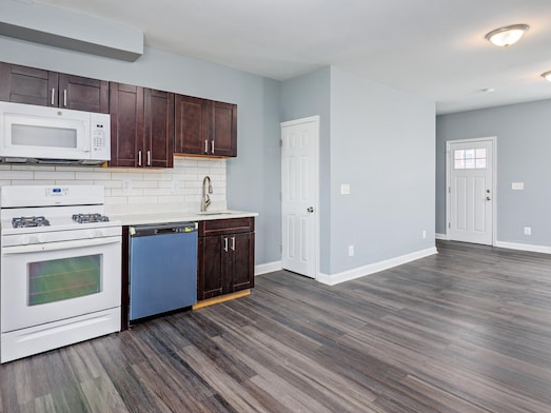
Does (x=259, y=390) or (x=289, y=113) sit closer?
(x=259, y=390)

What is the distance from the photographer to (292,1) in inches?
110

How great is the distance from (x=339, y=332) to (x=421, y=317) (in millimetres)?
898

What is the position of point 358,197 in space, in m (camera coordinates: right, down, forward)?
(1.13, -0.12, 4.68)

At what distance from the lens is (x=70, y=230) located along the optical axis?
2.54m

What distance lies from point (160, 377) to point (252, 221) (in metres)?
1.99

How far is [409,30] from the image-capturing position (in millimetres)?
3348

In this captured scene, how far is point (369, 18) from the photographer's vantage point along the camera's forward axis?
3.10 m

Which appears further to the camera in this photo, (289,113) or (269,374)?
(289,113)

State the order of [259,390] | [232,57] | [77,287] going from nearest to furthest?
[259,390]
[77,287]
[232,57]

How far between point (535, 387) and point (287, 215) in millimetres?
3231

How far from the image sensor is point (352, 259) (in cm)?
459

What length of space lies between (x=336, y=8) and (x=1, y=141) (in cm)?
288

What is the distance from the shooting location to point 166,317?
3.17 metres

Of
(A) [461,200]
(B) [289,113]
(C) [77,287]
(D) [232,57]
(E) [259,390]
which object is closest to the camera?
(E) [259,390]

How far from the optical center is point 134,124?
10.6 ft

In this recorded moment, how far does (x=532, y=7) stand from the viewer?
9.64 ft

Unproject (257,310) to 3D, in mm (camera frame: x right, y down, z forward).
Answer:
(-181, 1037, 3390)

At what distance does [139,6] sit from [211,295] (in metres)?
2.72

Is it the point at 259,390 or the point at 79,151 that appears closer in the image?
the point at 259,390

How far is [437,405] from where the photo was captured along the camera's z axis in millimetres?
1960

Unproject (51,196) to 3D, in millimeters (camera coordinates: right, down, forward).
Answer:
(-1979, -88, 2951)

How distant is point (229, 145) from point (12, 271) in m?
2.40
